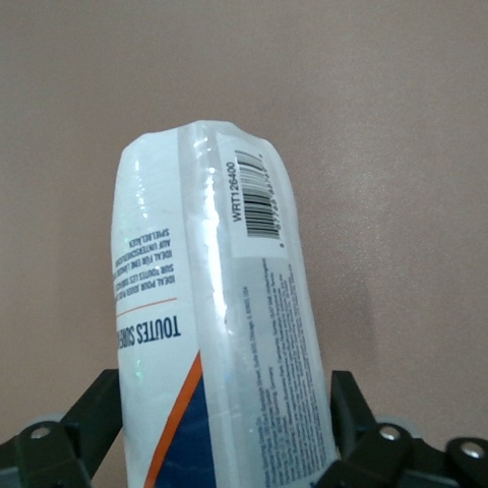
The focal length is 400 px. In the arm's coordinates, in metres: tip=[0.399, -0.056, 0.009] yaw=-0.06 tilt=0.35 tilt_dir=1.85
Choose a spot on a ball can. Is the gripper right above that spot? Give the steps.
Ball can: pixel (214, 325)
Going straight down, the gripper lands at: (227, 397)
Offset right in the image ≈ 0.008 m, after correcting for the viewing angle (in raw pixels, the point is left of the landing spot)
Offset up in the image ≈ 0.027 m
Image right, in the arm's axes = (cos(yaw), sin(yaw)) = (cos(-0.06), sin(-0.06)) = (0.998, -0.060)
Image up, in the arm's axes = (-sin(yaw), cos(yaw)) = (0.060, 0.998)
Move = offset right × image right + offset up × image up = 0.008 × (0.998, -0.060) + 0.027 × (0.060, 0.998) = (0.010, 0.026) m
New position = tip + move = (0.399, -0.056) + (0.010, 0.026) = (0.409, -0.030) m
Length of the move = √(0.010² + 0.026²) = 0.028 m
Lined up (within 0.02 m)? 0.028 ≥ 0.02, so no
